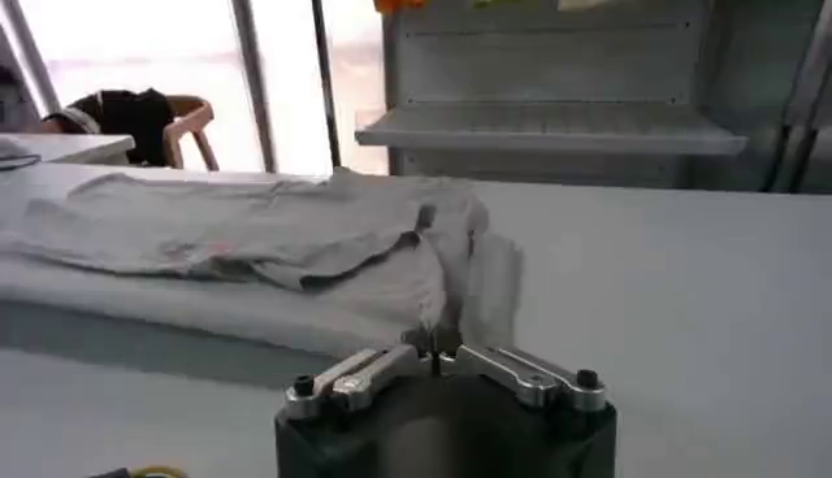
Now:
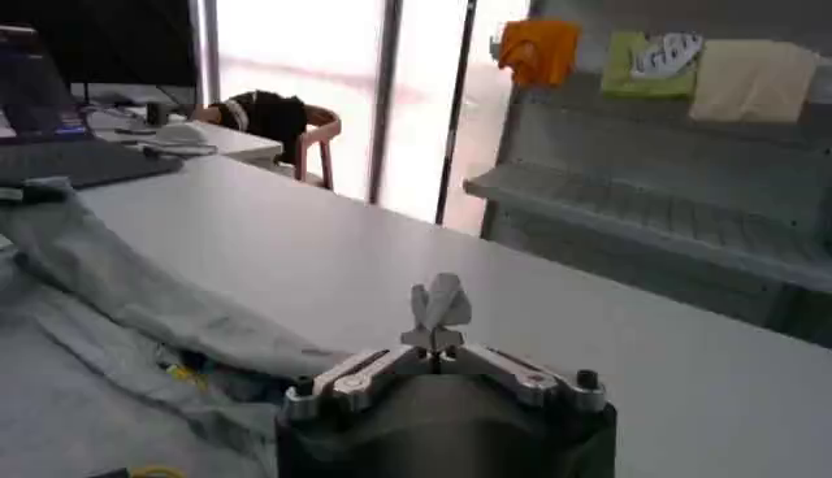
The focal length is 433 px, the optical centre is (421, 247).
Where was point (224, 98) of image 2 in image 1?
[63, 107]
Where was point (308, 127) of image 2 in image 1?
[175, 119]
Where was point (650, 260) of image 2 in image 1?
[558, 169]
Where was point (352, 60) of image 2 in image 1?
[207, 39]
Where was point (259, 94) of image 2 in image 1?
[104, 94]
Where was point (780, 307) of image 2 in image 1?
[680, 181]
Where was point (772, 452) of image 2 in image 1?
[712, 300]
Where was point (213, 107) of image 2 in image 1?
[49, 119]
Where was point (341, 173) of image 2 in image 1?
[226, 160]
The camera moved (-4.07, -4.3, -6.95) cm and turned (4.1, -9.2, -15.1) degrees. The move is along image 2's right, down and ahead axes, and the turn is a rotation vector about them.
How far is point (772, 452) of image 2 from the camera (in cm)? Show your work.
Match in image 1: (712, 300)
Lens distortion: small
Without the rotation = (712, 300) rotated by (-4.1, 9.2, 15.1) degrees = (799, 437)
Disparity in x = 799 − 772 = 27 px
Pixels from centre = 799 − 421 = 378 px
Depth = (focal length × move right − pixels from centre × move ahead) ÷ disparity = (433 × (-4.07) − 378 × (-6.95)) ÷ 27 = (-1762.31 − (-2627.1)) ÷ 27 = 864.79 ÷ 27 = 32.0 cm
